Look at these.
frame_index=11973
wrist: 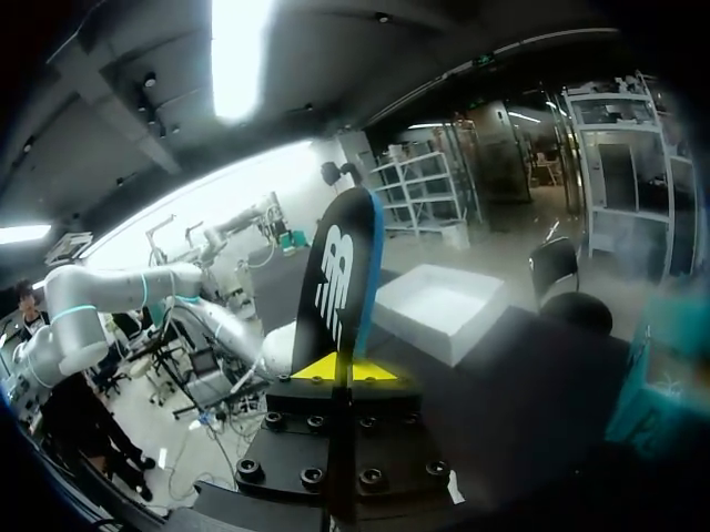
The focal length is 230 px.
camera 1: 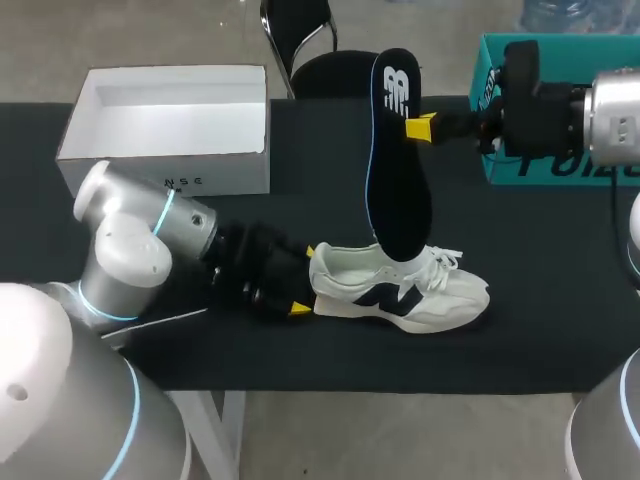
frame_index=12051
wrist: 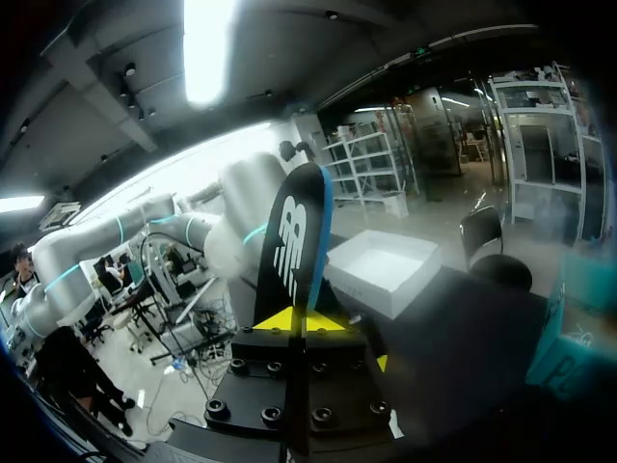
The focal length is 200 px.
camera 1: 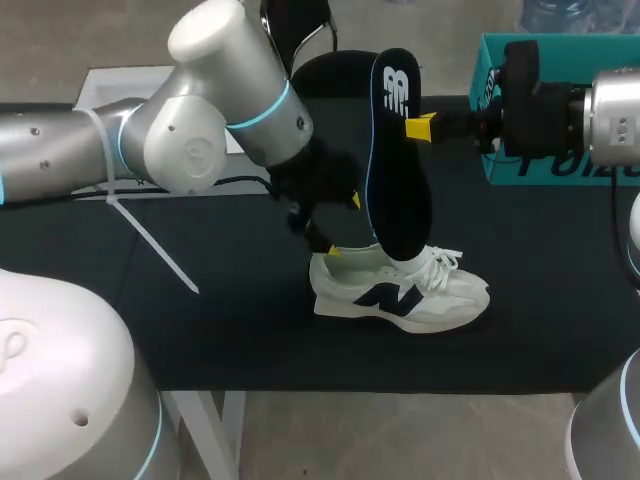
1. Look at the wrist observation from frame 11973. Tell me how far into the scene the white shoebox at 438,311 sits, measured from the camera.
0.71 m
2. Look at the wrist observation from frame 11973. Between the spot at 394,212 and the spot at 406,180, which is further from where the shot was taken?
the spot at 394,212
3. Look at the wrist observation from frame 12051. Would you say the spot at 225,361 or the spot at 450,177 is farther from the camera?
the spot at 450,177
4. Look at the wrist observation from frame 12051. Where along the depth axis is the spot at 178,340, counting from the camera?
1.52 m
